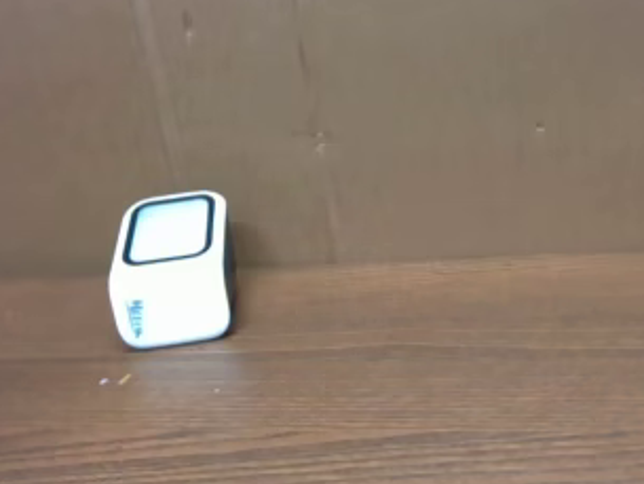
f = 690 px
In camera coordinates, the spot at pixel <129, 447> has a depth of 0.440 metres.
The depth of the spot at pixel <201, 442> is 0.429 metres.
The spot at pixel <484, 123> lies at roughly 0.578 metres from the camera.
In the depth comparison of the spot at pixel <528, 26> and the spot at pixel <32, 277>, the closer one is the spot at pixel <528, 26>.
